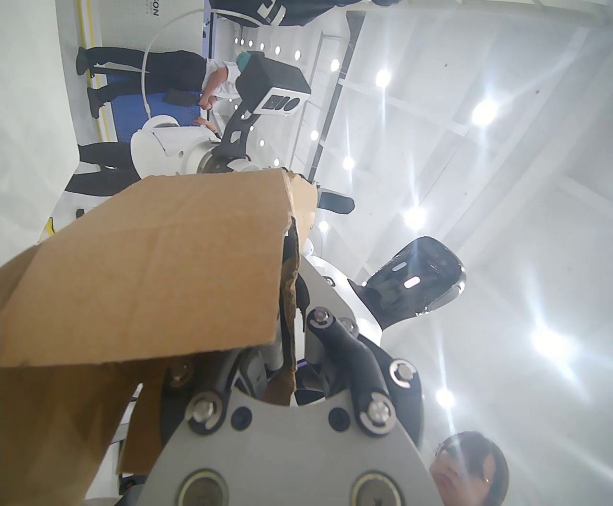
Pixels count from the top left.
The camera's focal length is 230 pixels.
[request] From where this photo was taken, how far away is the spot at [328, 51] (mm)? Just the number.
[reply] 4526
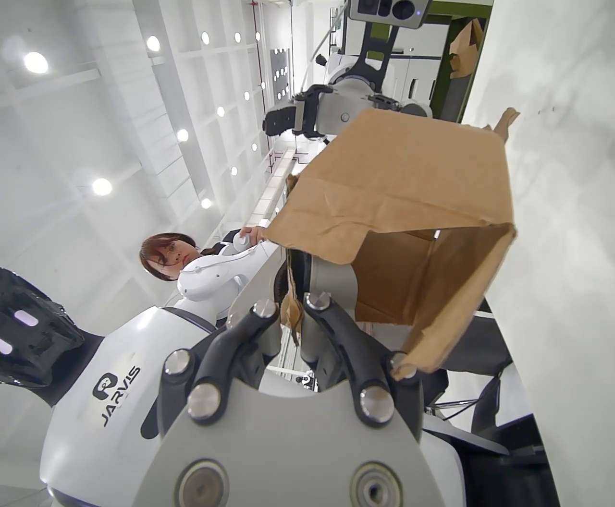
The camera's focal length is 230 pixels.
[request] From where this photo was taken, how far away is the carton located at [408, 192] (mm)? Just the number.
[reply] 79
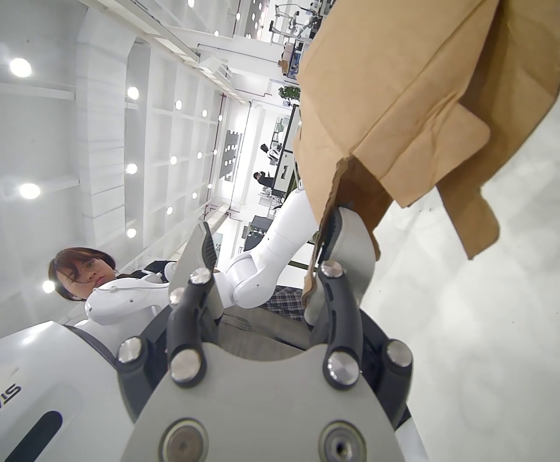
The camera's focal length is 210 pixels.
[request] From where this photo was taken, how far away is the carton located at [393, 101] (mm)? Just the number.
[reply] 96
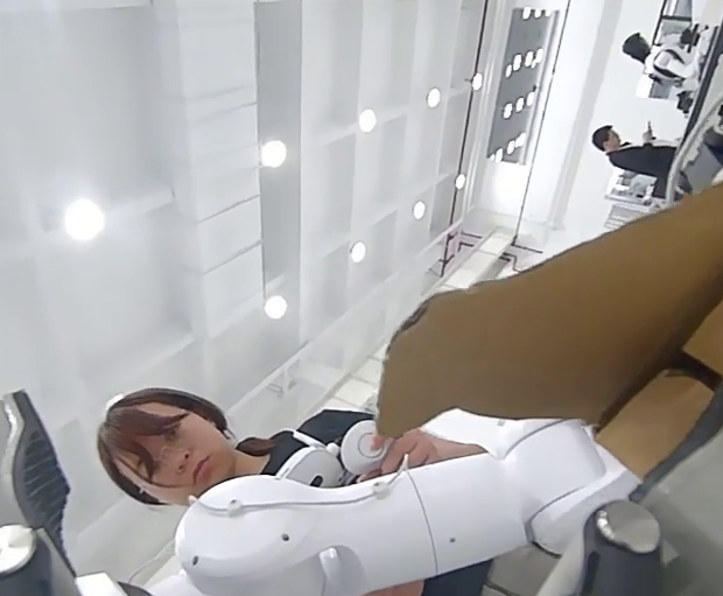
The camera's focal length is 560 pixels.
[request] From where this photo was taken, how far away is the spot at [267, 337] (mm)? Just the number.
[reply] 5123
